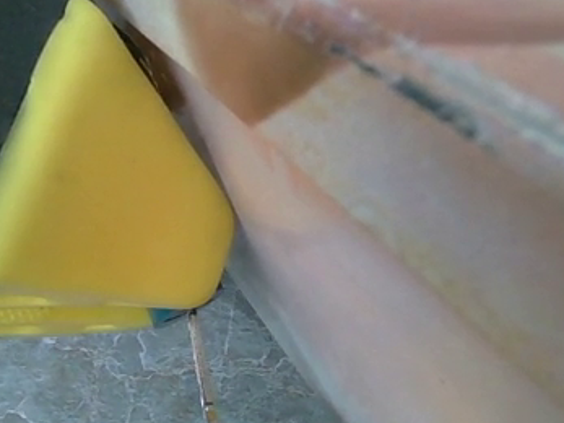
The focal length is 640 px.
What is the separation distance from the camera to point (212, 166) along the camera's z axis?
0.308ft

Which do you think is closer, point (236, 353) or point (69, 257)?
point (69, 257)

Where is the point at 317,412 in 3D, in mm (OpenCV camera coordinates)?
(10, 55, 174)

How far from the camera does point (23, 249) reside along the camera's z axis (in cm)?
6.3

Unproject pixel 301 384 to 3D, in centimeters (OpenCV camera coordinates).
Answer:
(0.5, 4.9, 18.0)

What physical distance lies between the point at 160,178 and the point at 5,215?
0.02m

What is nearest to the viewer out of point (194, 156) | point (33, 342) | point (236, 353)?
point (194, 156)

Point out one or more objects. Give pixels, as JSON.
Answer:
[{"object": "key", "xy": [207, 381]}]

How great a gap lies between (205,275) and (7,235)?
1.24 inches

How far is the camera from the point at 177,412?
186 millimetres

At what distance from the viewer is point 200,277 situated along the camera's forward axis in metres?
0.09

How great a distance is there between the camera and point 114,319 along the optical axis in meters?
0.10

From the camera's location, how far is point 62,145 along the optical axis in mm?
67

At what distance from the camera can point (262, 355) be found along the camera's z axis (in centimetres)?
18.7

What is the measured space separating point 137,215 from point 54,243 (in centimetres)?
1.2

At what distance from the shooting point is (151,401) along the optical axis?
0.19 m

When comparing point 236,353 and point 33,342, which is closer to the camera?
point 236,353

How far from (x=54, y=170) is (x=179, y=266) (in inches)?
0.91
